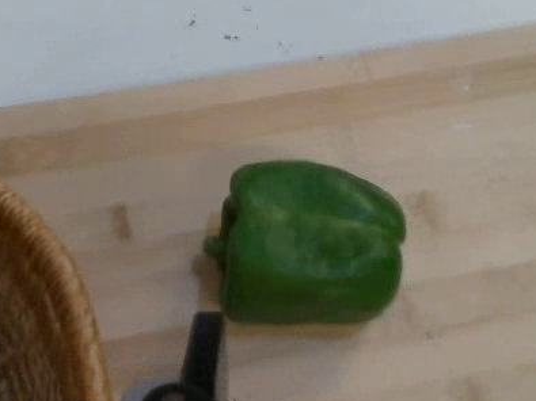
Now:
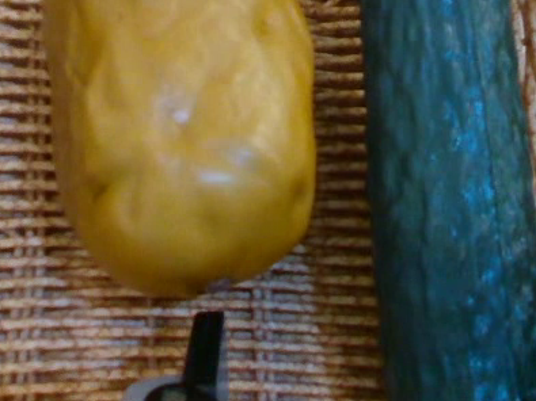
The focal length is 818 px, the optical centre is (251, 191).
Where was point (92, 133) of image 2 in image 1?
out of view
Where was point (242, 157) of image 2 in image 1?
out of view
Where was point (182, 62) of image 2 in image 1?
out of view
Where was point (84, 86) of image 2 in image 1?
out of view
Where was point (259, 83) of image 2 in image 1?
out of view
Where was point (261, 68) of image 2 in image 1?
out of view
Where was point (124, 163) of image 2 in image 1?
out of view
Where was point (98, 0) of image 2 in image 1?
out of view
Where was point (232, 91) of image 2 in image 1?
out of view
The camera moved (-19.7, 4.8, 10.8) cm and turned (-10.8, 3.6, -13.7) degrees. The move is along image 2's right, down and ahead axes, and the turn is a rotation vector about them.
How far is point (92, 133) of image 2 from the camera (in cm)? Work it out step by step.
Same point in image 1: out of view, so can't triangulate
Depth ≈ 17.3 cm
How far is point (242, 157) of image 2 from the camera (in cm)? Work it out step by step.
Same point in image 1: out of view, so can't triangulate
Depth ≈ 17.6 cm
